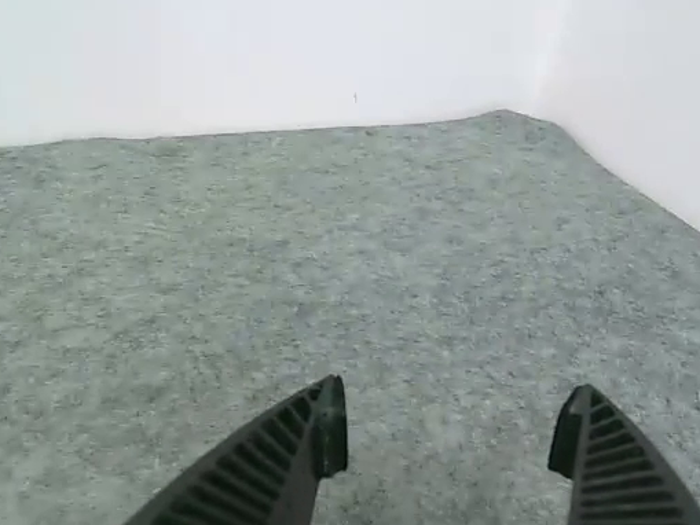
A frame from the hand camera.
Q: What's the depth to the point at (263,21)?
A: Roughly 45.9 cm from the viewpoint.
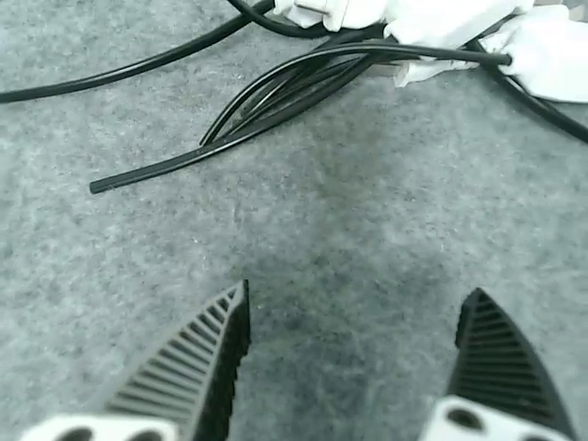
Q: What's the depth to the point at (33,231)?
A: Roughly 13.9 cm from the viewpoint.
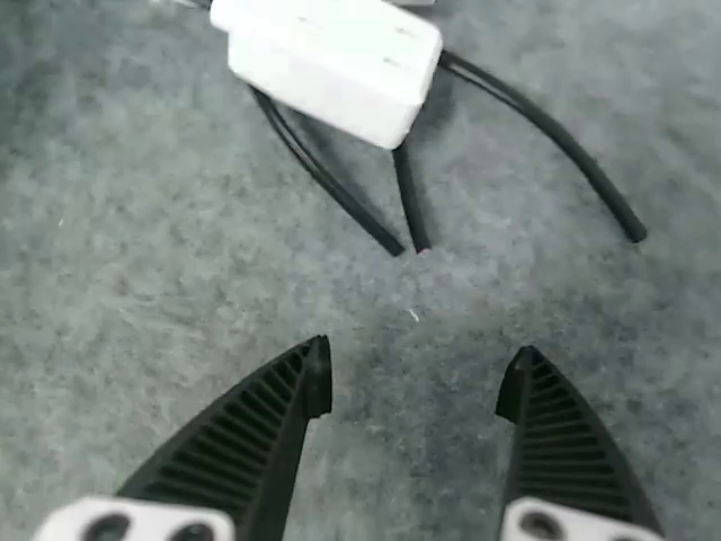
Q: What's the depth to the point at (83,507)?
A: Roughly 7.1 cm from the viewpoint.
